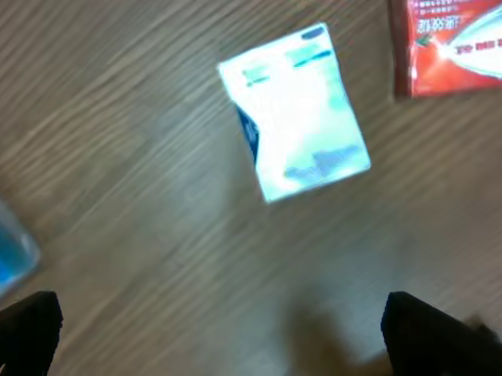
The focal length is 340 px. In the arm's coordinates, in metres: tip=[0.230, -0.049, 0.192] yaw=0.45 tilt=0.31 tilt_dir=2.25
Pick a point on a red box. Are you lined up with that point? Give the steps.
Red box: pixel (455, 34)
Spot straight below the gripper: (234, 197)
Offset right in the picture ≈ 0.159 m
Offset up in the picture ≈ 0.127 m
Picture right, in the arm's axes = (cos(yaw), sin(yaw)) = (cos(0.45), sin(0.45)) = (0.900, 0.435)
Picture up, in the arm's axes = (-sin(yaw), cos(yaw)) = (-0.435, 0.900)
Move = offset right × picture right + offset up × picture up = 0.159 × (0.900, 0.435) + 0.127 × (-0.435, 0.900) = (0.088, 0.183) m
New position = tip + move = (0.230, -0.049) + (0.088, 0.183) = (0.318, 0.134) m
Length of the move = √(0.088² + 0.183²) = 0.203 m
Lined up (within 0.02 m)? 0.203 ≥ 0.02, so no
